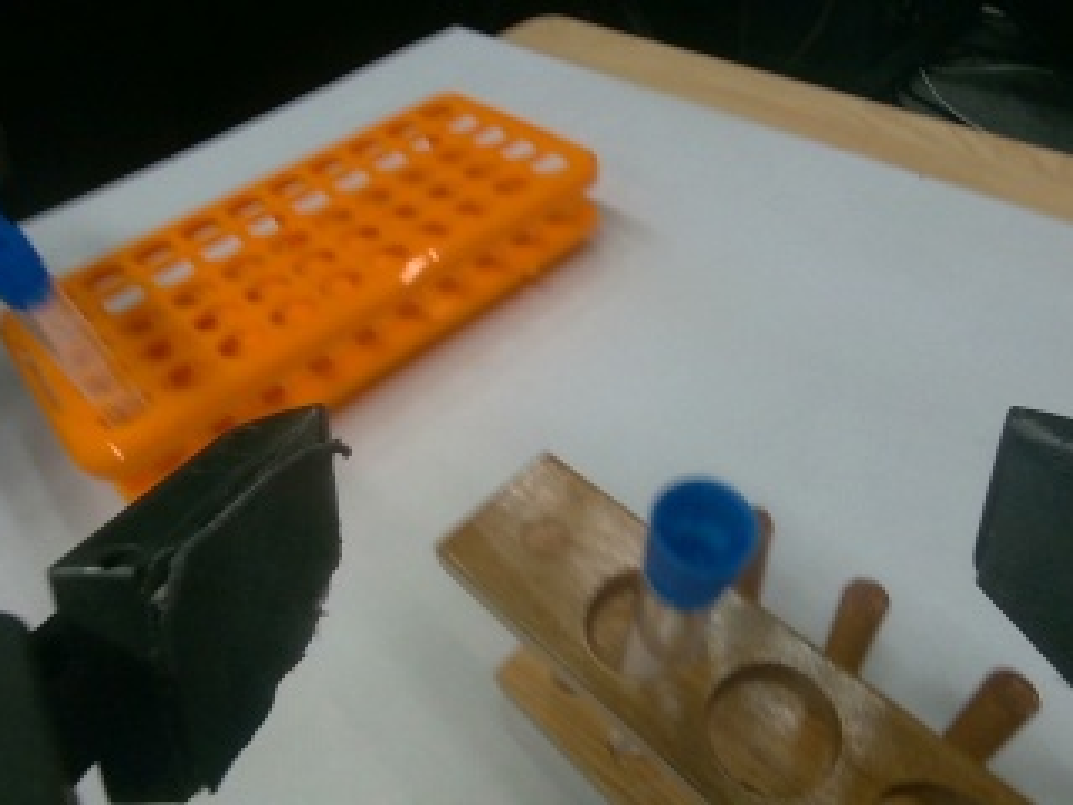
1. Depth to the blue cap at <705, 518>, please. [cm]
11.2 centimetres.
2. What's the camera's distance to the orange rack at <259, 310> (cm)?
28.4 centimetres.
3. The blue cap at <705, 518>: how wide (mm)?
15 millimetres.
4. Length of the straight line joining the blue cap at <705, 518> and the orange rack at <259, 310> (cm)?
23.1 centimetres.
